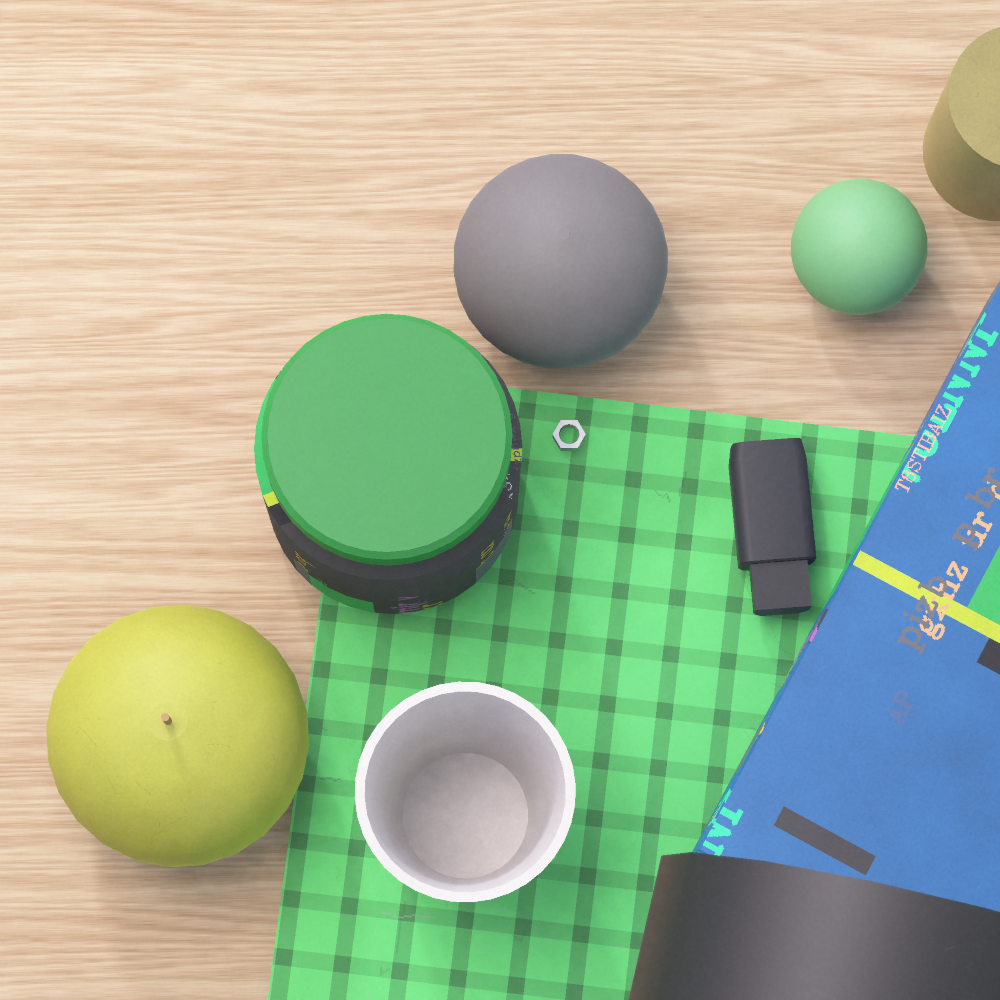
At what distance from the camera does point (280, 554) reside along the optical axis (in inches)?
44.59

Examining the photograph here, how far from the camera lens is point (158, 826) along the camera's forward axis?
1051 millimetres

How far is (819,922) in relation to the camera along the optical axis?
1.522 feet

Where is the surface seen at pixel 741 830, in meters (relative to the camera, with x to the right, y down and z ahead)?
(0.075, 0.103, 1.055)

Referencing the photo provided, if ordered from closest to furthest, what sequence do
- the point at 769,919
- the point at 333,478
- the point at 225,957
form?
the point at 769,919 < the point at 333,478 < the point at 225,957

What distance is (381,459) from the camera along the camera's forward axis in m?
1.039

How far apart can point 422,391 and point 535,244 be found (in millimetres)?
71

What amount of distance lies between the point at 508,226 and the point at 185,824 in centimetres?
21.6

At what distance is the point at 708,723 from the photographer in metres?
1.121

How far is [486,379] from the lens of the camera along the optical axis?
1.044m

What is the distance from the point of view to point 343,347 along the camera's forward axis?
1.045 meters

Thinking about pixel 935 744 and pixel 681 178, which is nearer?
pixel 935 744

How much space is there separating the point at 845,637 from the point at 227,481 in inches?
8.58

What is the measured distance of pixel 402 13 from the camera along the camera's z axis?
3.832ft

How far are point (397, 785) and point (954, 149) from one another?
0.908ft

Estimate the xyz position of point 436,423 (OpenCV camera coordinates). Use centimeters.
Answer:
(-2.0, -2.4, 104.1)

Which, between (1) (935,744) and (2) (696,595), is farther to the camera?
(2) (696,595)
